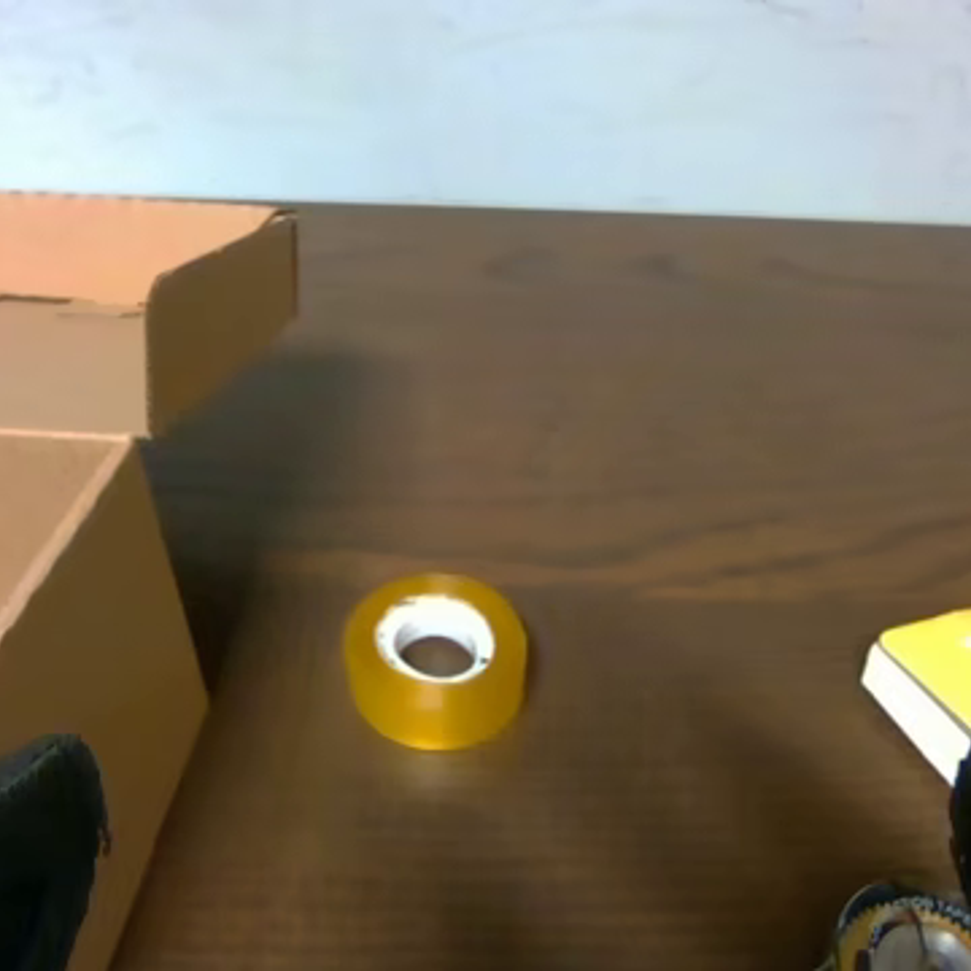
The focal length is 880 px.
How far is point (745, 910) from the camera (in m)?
0.221
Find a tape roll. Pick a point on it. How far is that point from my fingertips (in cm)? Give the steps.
Where the fingertips would meet: pixel (518, 803), depth ≈ 9.5 cm
Tape roll: pixel (435, 713), depth ≈ 24.9 cm
Ahead = object depth - fingertip depth = 24.9 - 9.5 = 15.4 cm
Right of the fingertips ≈ -2.4 cm
Down from the fingertips ≈ 3.1 cm
Total distance = sqrt(ahead^2 + right^2 + down^2) = sqrt(15.4^2 + (-2.4)^2 + 3.1^2) = 15.9 cm
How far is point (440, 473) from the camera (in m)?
0.355
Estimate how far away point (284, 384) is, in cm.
40.1
